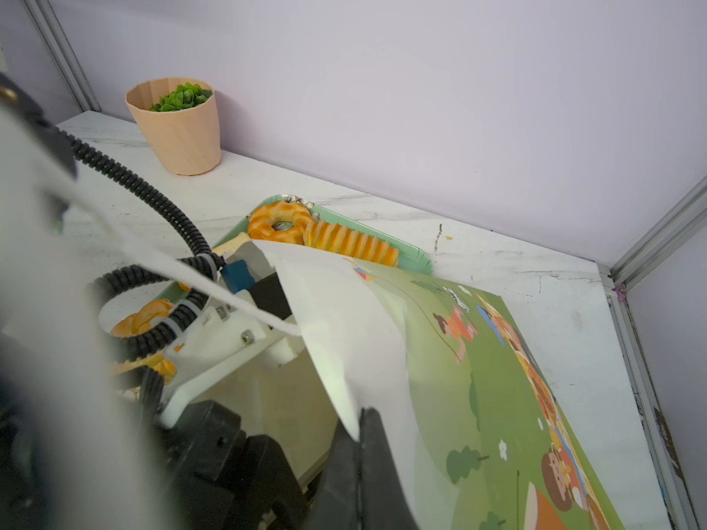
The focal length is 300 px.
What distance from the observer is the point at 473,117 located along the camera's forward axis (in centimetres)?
45.6

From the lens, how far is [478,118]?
45.5 cm

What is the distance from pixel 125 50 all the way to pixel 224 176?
0.32 metres

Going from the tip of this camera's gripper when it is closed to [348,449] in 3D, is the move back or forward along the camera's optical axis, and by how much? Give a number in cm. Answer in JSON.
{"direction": "back", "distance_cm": 1.9}

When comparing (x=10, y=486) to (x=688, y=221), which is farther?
(x=688, y=221)

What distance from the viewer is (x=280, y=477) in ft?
0.38

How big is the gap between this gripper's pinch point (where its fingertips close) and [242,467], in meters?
0.05

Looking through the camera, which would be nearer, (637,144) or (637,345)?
(637,144)

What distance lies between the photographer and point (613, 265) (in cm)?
53.5

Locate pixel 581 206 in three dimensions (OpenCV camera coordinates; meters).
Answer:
(0.380, -0.092, 0.488)

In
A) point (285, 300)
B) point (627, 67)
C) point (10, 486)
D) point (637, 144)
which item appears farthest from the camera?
point (637, 144)

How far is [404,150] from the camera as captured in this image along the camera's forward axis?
0.53 metres

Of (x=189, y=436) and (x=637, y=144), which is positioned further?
(x=637, y=144)

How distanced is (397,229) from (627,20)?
0.37 meters

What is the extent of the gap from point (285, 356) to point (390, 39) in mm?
453

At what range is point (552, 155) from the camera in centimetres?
45.5

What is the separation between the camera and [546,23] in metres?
0.36

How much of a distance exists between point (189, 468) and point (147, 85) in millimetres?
641

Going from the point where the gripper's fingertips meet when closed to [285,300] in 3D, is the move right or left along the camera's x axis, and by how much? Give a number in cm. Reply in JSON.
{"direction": "left", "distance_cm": 3.9}

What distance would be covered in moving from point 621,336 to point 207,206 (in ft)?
2.27

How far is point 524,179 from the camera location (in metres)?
0.49

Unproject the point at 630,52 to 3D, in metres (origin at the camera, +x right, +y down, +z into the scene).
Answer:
(0.339, -0.244, 0.352)

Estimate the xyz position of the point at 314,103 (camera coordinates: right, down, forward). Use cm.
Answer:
(-6.9, -27.2, 52.7)

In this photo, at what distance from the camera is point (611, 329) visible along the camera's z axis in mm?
433

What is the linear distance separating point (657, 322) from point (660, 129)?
26.8 centimetres

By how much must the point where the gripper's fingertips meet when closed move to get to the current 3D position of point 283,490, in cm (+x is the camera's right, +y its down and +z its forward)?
(-2.6, 3.2, 1.9)

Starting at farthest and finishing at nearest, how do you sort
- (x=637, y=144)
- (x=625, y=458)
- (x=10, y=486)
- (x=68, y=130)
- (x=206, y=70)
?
1. (x=68, y=130)
2. (x=206, y=70)
3. (x=637, y=144)
4. (x=625, y=458)
5. (x=10, y=486)
